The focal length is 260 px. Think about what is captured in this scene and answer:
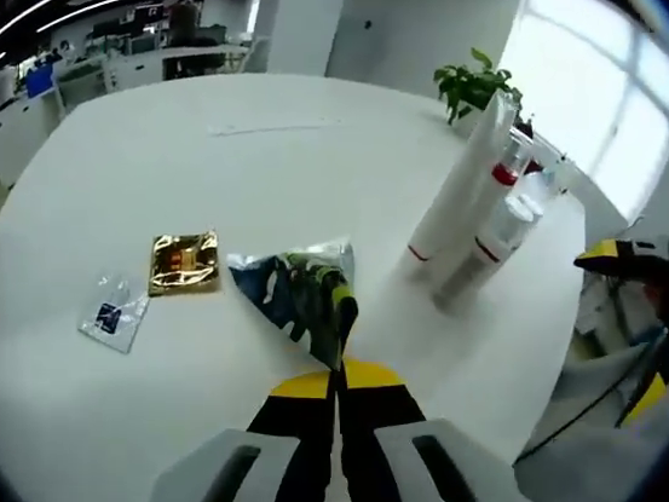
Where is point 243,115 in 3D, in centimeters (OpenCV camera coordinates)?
(-18.1, -27.2, 44.1)

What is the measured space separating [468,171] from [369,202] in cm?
17.2

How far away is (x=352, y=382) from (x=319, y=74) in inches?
127.56

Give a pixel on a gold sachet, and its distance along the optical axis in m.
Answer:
(184,261), 0.198 m

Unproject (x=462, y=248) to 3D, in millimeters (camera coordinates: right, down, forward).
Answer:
(109, -2, 199)

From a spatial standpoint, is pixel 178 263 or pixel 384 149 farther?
pixel 384 149

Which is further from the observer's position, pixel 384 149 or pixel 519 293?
pixel 384 149

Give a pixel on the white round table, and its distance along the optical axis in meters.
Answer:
(176, 149), 0.313 meters

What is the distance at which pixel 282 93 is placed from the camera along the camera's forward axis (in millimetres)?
602

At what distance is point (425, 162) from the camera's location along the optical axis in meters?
0.48

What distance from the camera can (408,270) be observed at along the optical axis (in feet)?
0.80

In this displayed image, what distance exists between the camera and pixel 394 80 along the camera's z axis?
2.46 m

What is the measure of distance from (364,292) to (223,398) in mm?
147

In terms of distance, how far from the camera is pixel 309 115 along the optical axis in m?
0.50

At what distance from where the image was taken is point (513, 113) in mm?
138

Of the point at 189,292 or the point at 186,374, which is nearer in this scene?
the point at 186,374

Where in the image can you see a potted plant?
[472,82]

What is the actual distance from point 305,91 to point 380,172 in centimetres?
48.5

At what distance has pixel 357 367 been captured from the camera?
10.2 cm

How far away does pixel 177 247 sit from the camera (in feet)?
0.67

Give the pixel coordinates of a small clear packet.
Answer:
(113, 315)
